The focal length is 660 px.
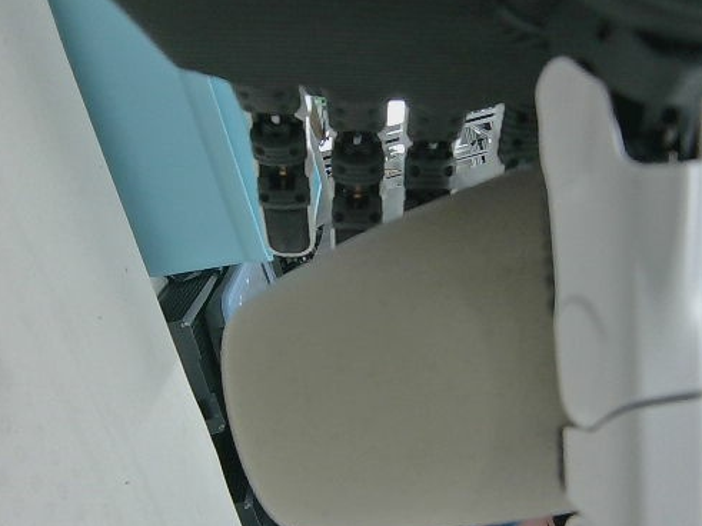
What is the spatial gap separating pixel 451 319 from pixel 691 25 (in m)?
0.056

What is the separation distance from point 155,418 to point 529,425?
0.388 metres

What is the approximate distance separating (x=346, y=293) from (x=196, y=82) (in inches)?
15.28

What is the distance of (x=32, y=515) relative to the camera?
303mm

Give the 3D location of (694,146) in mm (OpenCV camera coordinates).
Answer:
(39, -13, 74)

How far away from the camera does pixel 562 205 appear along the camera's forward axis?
0.274 ft

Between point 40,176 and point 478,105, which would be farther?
point 40,176

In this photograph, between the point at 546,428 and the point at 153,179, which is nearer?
the point at 546,428

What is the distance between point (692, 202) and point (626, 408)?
25 mm

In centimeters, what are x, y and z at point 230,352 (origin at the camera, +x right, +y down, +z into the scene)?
(-2.2, 1.7, 12.3)

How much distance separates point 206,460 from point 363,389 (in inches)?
17.30

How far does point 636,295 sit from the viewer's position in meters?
0.076

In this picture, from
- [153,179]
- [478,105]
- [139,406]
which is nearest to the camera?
[478,105]

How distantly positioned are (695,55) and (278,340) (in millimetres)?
78

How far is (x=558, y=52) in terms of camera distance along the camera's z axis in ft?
0.258

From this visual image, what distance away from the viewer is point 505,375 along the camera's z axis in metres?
0.104

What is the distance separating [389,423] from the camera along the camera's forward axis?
109mm

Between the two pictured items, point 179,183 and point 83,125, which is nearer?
point 83,125

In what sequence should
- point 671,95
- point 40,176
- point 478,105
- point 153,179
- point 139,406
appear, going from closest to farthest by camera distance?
point 671,95
point 478,105
point 40,176
point 139,406
point 153,179

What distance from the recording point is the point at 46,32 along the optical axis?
0.430m

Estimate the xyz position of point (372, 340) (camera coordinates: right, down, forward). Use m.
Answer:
(0.004, 0.013, 0.111)

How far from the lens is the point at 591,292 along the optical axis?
8.1cm

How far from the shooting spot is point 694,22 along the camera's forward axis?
63mm
